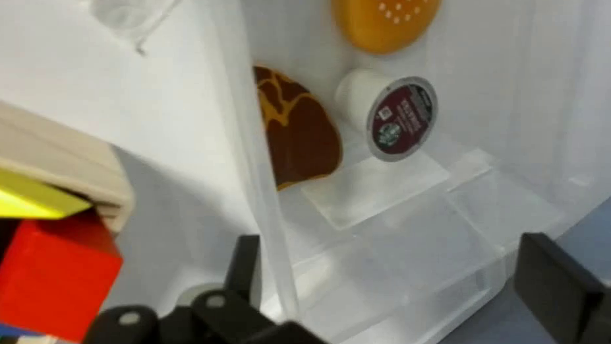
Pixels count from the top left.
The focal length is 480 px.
| camera proximity point (143, 281) vs point (66, 266) | point (66, 266) |
| point (220, 249) to the capsule seen at (398, 119) depth separation | 0.054m |
| point (311, 242) depth (from camera) | 0.353m |
| distance the capsule seen at (398, 119) to point (66, 266) | 0.176m |
